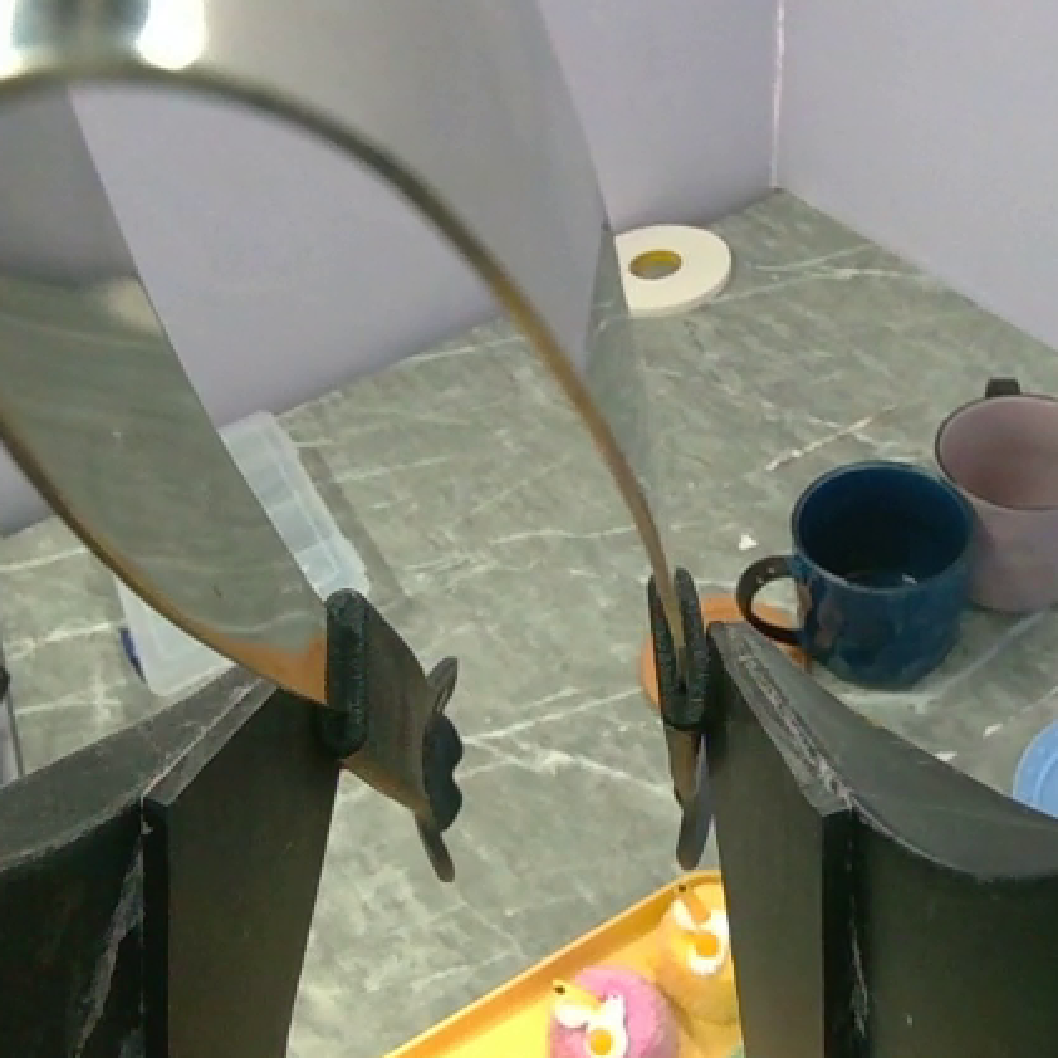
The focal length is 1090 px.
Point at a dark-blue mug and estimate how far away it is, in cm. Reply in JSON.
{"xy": [885, 506], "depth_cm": 58.3}
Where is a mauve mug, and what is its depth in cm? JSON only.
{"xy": [1026, 451], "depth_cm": 59.8}
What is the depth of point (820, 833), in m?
0.078
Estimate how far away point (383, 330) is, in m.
0.867
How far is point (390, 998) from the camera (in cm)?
49.9
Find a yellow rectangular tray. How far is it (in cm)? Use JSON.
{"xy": [493, 1029], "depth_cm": 47.8}
